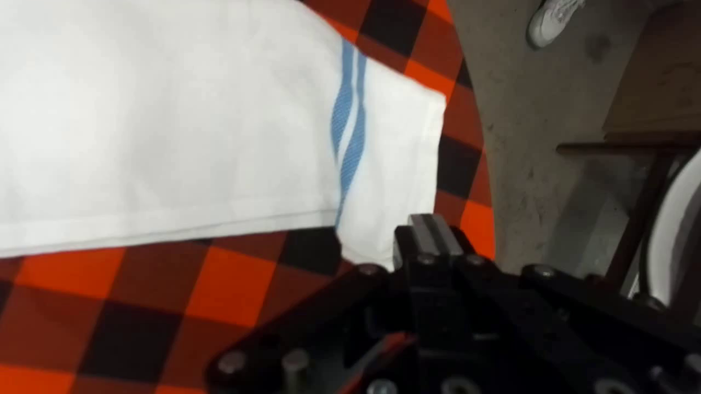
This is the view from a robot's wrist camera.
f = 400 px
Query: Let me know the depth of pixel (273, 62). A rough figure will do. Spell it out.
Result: two hundred forty-three millimetres
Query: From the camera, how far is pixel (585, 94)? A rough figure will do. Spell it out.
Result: one thousand four hundred millimetres
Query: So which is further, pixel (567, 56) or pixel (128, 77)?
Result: pixel (567, 56)
